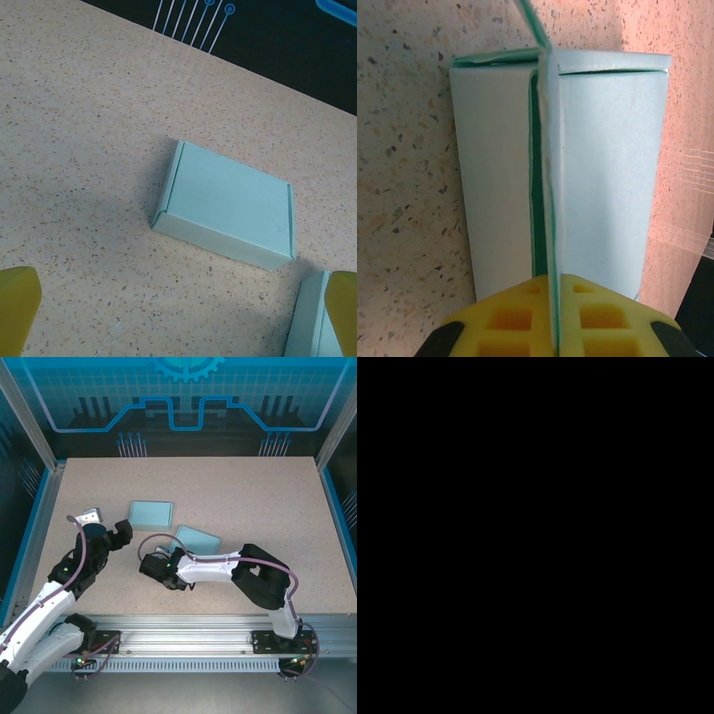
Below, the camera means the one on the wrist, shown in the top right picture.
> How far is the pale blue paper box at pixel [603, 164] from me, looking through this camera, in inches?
Depth: 4.3in.
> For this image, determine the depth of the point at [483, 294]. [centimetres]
I'd estimate 13.1cm.
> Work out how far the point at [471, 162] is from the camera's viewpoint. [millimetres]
That's 106mm.
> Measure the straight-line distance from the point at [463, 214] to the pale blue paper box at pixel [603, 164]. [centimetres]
roughly 6.0cm
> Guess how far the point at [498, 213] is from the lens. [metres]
Looks like 0.103m.
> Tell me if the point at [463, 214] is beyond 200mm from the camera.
no
